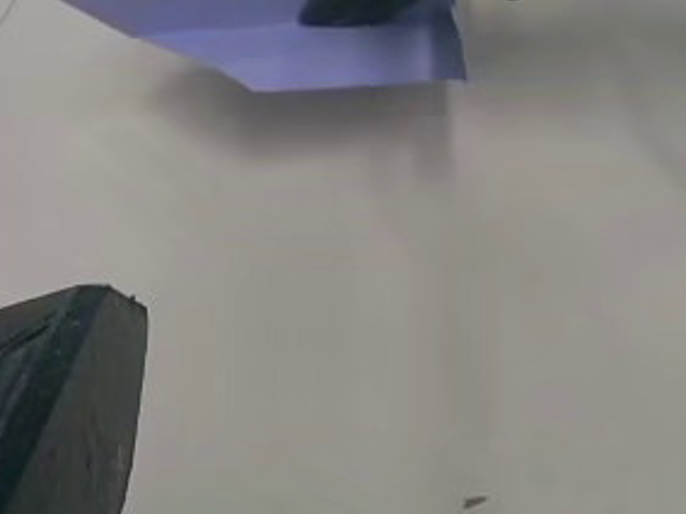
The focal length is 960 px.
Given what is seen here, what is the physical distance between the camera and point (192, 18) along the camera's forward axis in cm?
35.5

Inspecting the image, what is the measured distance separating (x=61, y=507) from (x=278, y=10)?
0.301 metres

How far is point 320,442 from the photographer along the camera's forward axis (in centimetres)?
26.4

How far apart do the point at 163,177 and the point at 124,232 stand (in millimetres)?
28

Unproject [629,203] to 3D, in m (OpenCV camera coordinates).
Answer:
(0.096, -0.018, 0.318)

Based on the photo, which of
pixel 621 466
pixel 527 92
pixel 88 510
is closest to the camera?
pixel 88 510

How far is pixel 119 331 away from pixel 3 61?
35.2 centimetres

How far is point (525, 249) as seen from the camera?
1.006 ft

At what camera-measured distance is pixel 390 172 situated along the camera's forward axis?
0.336 meters

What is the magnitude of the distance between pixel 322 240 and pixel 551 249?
7.5cm

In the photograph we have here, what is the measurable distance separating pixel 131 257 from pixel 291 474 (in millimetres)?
103

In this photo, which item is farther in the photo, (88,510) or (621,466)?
(621,466)

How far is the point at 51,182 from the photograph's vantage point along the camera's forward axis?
351 millimetres

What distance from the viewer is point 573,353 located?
278 mm

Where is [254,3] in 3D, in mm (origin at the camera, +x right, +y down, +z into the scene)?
(-33, -94, 351)

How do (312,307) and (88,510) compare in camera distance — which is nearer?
(88,510)

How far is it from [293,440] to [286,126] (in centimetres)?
13.5

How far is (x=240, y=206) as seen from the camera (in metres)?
0.332

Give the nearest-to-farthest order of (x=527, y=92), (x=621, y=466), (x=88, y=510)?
(x=88, y=510) < (x=621, y=466) < (x=527, y=92)

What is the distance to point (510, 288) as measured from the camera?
0.297 metres

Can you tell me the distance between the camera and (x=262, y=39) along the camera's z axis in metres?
0.351

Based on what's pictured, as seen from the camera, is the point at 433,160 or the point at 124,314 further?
the point at 433,160

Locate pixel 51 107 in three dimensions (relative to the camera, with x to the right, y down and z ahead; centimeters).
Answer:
(-11.6, -6.0, 38.1)
